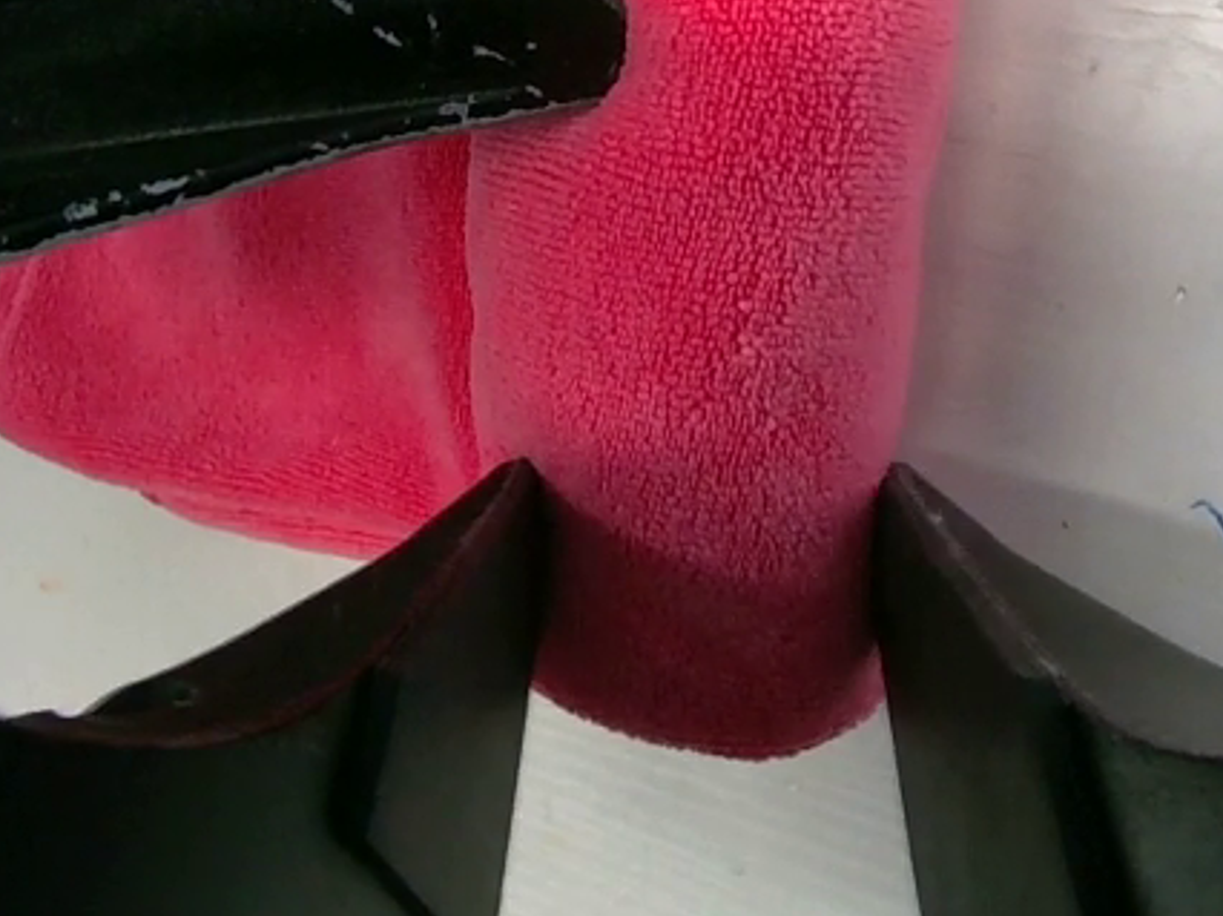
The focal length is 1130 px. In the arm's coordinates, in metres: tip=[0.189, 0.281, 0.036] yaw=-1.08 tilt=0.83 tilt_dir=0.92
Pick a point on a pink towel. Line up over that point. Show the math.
Pink towel: at (647, 294)
Where the gripper would land: (707, 489)
Gap right in the picture ≈ 0.001 m
Gap up in the picture ≈ 0.028 m
Picture right, in the arm's axes = (cos(yaw), sin(yaw)) = (cos(-1.08), sin(-1.08)) = (0.471, -0.882)
Picture up, in the arm's axes = (-sin(yaw), cos(yaw)) = (0.882, 0.471)
Move = gap right · picture right + gap up · picture up = 0.001 · (0.471, -0.882) + 0.028 · (0.882, 0.471) = (0.025, 0.012) m
Target = tip + move = (0.189, 0.281) + (0.025, 0.012) = (0.214, 0.293) m
Length of the move = √(0.025² + 0.012²) = 0.028 m
Lined up before the move (within 0.02 m)? 0.028 ≥ 0.02, so no
